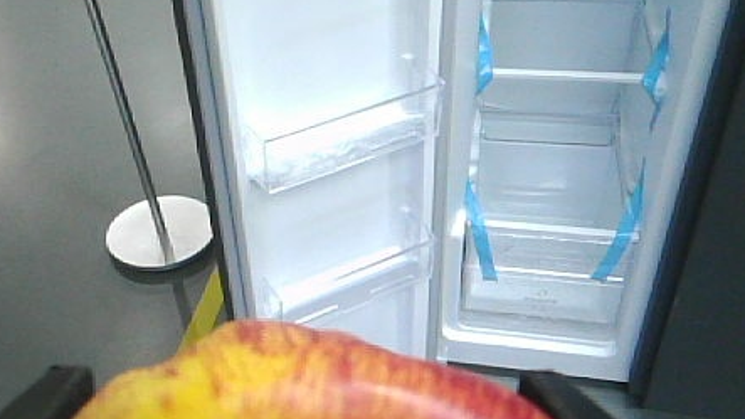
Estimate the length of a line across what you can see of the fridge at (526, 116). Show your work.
Physical size: about 73.6 cm
Edge pixels: (195, 116), (723, 116)
Size in the image = 723 - 195 = 528 px
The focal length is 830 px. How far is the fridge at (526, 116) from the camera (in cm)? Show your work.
Distance = focal length * physical size / size in the image = 830 * 73.6 / 528 = 115.7 cm
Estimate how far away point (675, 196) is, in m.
1.312
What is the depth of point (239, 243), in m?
1.154
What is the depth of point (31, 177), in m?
2.349
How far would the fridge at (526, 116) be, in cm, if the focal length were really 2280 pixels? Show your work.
Distance = focal length * physical size / size in the image = 2280 * 73.6 / 528 = 317.8 cm
